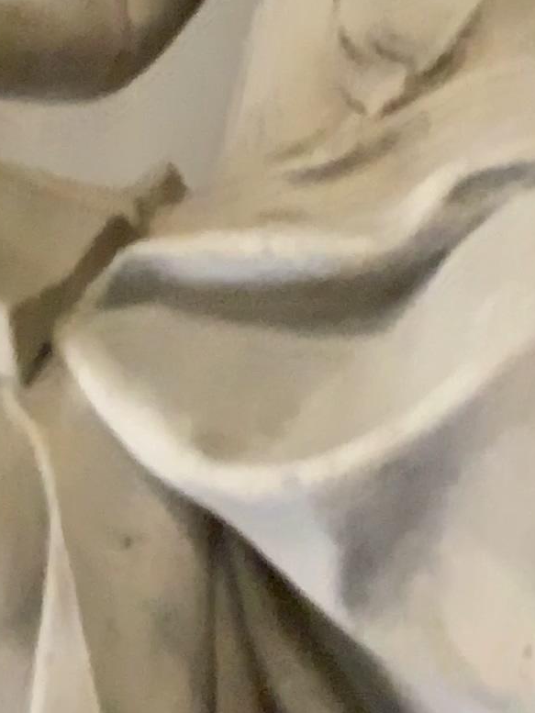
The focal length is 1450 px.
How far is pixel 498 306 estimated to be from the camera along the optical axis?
3.55 ft

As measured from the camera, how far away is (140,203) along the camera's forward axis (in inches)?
65.8

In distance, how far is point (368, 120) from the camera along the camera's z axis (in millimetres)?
1767

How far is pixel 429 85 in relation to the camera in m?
1.73

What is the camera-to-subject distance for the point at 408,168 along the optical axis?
1.45m

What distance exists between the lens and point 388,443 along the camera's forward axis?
1.06 meters
